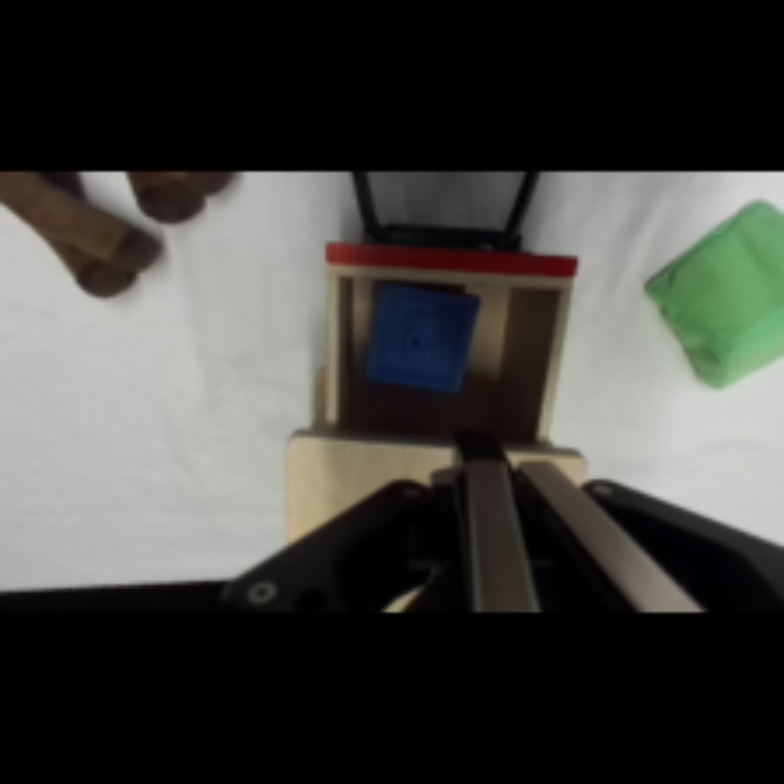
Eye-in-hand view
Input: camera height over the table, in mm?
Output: It's 292 millimeters up.
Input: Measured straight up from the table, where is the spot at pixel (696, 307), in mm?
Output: It's 25 millimeters up.
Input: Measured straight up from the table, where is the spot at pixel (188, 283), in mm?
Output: It's 0 millimeters up.
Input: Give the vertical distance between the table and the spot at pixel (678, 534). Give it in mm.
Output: Its height is 217 millimeters.
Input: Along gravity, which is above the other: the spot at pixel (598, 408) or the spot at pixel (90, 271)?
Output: It's the spot at pixel (90, 271).
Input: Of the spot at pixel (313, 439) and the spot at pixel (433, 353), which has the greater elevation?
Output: The spot at pixel (313, 439) is higher.
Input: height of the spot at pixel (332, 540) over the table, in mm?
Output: Its height is 219 millimeters.
